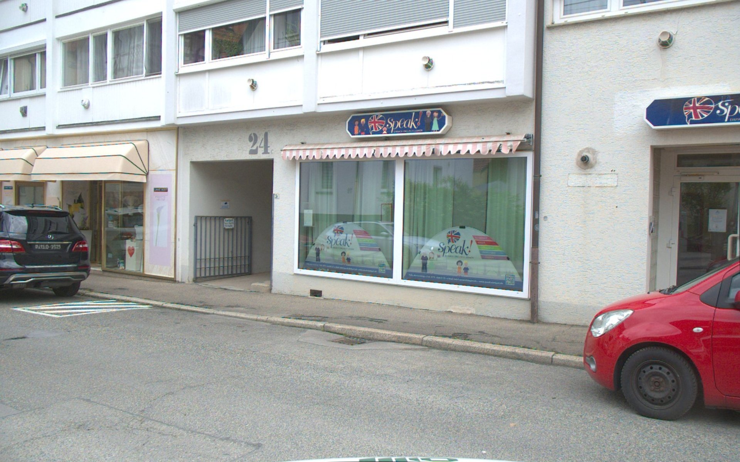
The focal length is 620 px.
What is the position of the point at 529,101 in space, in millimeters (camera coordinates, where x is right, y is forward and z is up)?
(2328, 9455, 1828)

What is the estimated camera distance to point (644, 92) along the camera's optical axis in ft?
28.3

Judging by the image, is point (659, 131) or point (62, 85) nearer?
point (659, 131)

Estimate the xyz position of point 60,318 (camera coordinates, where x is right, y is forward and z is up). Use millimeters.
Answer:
(-5118, 10095, -1405)

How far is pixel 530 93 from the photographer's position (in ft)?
30.6

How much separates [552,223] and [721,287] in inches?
171

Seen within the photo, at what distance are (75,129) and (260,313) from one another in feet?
28.2

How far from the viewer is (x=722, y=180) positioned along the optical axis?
9.29 m

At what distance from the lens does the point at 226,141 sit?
13301mm

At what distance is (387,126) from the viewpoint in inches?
424

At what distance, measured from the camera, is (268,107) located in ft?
39.5

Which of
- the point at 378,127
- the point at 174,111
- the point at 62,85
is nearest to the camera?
the point at 378,127

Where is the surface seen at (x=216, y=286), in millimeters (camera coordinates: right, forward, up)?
(-3577, 13898, -1260)

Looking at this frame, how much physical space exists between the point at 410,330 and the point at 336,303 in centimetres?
270

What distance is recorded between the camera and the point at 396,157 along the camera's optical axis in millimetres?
10651

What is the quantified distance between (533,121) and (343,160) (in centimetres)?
360

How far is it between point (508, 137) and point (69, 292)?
29.7 ft

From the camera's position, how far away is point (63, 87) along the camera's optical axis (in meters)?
16.5

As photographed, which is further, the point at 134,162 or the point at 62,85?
the point at 62,85

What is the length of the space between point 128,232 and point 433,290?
1174cm

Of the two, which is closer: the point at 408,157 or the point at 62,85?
the point at 408,157

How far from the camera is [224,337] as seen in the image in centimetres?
868

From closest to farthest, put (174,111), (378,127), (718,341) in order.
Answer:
(718,341) → (378,127) → (174,111)
